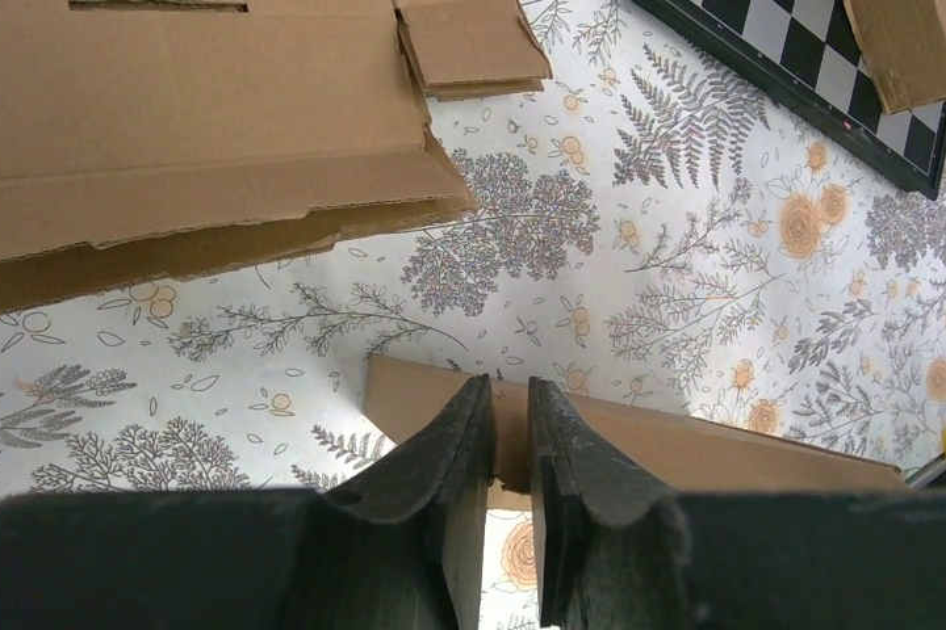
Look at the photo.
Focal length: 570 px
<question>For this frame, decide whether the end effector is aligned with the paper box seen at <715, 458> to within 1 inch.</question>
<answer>No.</answer>
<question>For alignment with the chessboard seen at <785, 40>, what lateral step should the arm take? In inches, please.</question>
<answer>right by 7</answer>
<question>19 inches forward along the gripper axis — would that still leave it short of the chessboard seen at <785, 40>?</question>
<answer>No.</answer>
